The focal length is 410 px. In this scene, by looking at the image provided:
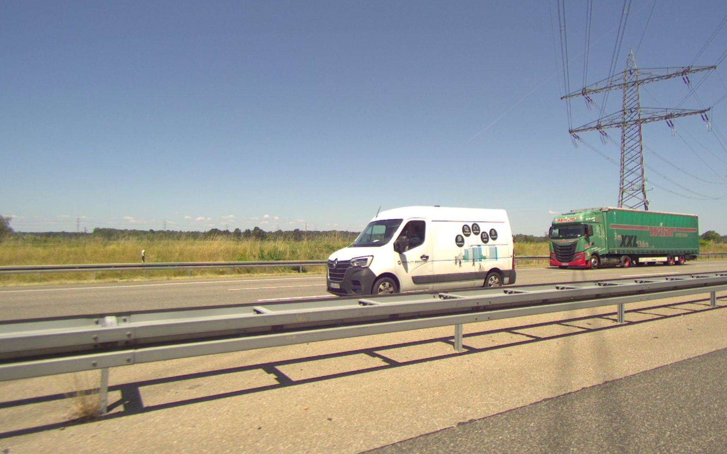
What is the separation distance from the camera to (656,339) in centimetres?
586

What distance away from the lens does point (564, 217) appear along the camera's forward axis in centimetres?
2906

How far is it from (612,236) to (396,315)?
95.8 feet

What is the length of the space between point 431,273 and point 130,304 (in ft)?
23.6

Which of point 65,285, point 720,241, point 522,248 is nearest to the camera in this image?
point 522,248

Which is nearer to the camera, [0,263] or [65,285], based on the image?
[65,285]

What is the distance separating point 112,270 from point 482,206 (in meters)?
18.3

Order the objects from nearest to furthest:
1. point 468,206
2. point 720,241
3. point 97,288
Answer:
1. point 468,206
2. point 97,288
3. point 720,241

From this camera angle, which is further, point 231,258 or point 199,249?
point 199,249

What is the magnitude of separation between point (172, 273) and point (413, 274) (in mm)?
13887

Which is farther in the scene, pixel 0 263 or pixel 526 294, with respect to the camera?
pixel 0 263

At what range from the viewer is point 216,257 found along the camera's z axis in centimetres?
2370

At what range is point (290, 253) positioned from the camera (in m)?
25.1

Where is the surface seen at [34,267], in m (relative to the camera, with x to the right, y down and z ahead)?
(-13.83, 1.65, 17.10)

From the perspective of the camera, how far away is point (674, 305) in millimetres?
8976

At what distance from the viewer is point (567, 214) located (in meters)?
29.0

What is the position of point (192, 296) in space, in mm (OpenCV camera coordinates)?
(-4519, 1769, 10799)

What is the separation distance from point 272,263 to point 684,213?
33.5m

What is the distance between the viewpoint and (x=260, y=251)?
2516 centimetres

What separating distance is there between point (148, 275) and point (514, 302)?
18448mm

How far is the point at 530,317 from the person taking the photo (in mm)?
7613

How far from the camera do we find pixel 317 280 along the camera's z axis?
626 inches

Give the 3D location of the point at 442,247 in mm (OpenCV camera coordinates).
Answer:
(2058, 526, 10694)
